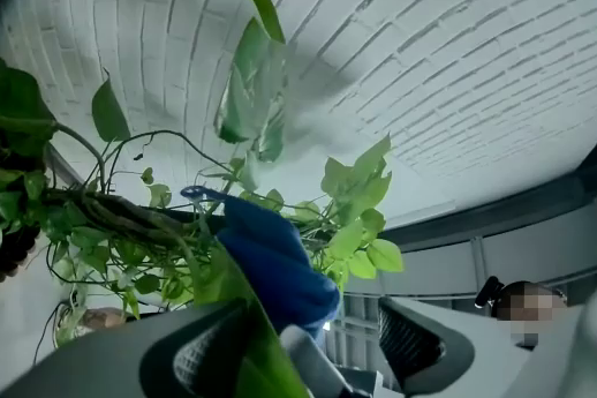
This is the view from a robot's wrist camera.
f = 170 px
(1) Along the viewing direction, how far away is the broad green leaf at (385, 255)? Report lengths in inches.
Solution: 25.7 in.
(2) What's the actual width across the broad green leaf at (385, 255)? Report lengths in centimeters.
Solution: Around 12.8 cm, I'd say.
